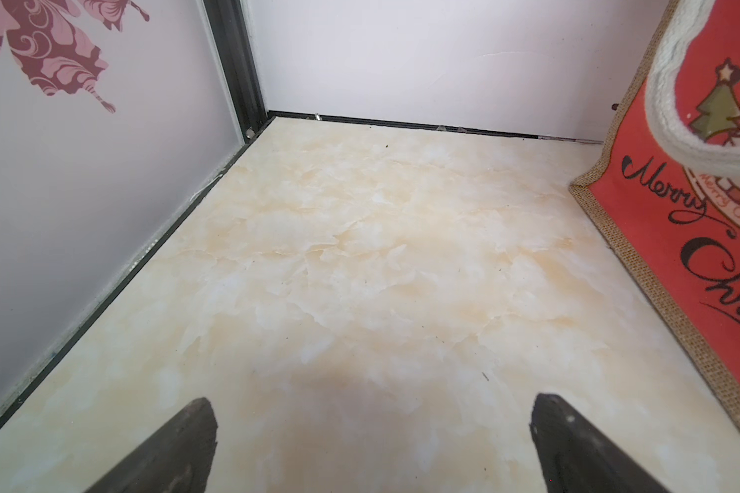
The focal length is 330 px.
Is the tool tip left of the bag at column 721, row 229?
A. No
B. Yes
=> B. Yes
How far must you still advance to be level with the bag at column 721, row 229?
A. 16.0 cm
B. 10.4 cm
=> B. 10.4 cm
